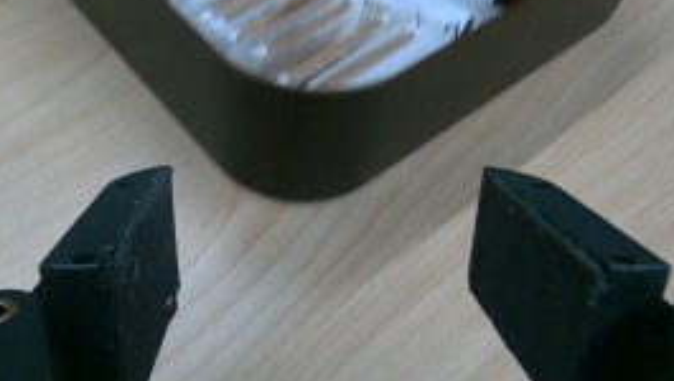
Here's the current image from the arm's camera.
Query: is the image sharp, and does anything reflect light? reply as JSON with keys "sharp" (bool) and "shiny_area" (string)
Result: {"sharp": false, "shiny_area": "clear wrapping inside the container"}
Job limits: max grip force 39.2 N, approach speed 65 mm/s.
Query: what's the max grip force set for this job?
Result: Max grip force is 39.2 N.
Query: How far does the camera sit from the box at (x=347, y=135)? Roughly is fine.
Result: 0.19 m
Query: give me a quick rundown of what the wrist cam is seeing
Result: A dark container with rounded corners sits on a light wood-grain surface, cut off by the top of the frame. Inside it are several tan, stick-like items that look wrapped in clear, shiny plastic. Two black gripper fingers come in from the left and right with nothing between them but the bare surface.
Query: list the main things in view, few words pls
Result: dark container, tan wrapped sticks, two black gripper fingers, wood-grain surface
